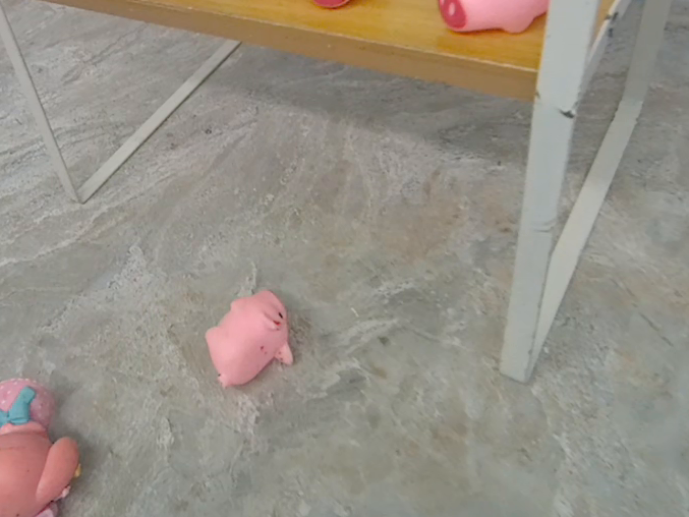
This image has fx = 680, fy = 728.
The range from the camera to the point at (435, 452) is 32.2 cm.
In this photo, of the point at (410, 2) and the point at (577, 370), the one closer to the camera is the point at (410, 2).
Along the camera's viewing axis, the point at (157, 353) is 35.8 cm out.
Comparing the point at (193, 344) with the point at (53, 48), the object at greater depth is the point at (53, 48).
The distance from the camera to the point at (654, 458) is 31.8 cm.
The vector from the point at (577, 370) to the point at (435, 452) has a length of 7.6 cm.
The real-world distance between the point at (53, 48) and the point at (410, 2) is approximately 43.4 cm.
